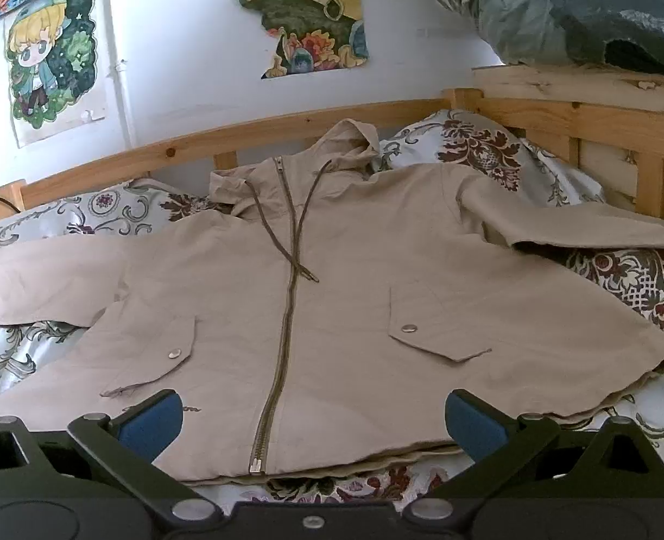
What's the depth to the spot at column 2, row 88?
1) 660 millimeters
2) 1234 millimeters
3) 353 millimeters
1
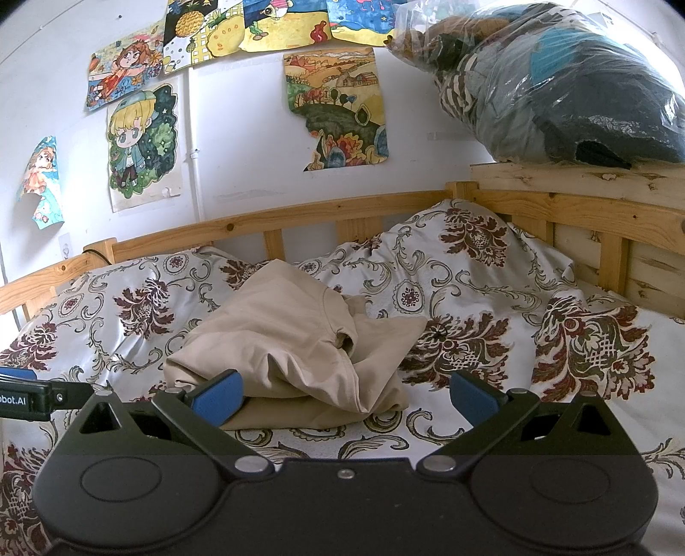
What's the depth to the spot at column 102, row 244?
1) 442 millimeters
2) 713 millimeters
2
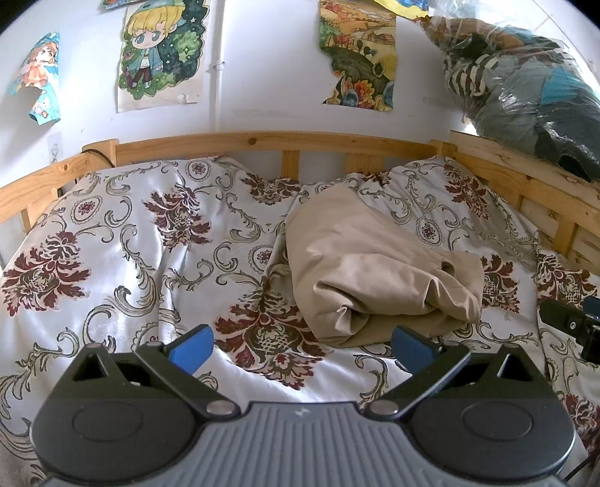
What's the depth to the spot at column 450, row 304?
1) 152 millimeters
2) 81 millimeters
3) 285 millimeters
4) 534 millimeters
3
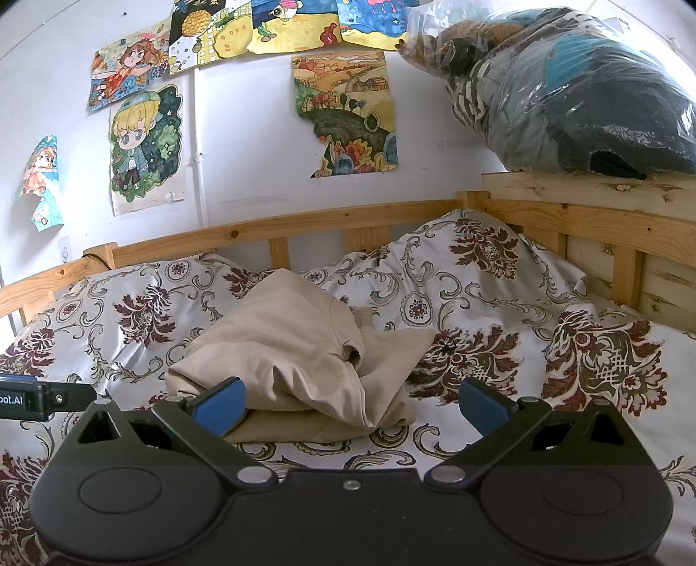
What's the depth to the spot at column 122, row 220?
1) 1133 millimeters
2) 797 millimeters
2
